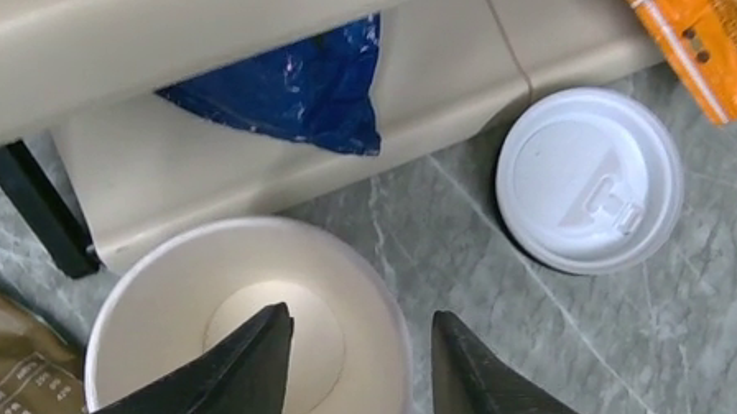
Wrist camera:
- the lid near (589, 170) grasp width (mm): 92
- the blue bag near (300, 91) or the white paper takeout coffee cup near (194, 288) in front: white paper takeout coffee cup
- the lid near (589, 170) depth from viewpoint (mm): 325
